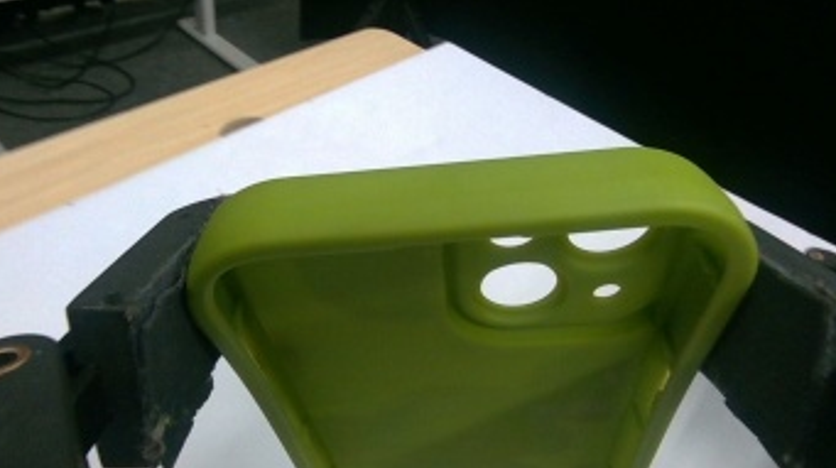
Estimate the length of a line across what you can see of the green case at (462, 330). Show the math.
True size ~ 7.2 cm
Endpoints: (221, 351), (734, 307)
Apparent size = sqrt((734 - 221)**2 + (351 - 307)**2) = 515 px
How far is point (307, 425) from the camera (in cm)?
9.8
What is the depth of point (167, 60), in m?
1.676
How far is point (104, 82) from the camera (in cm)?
154.2
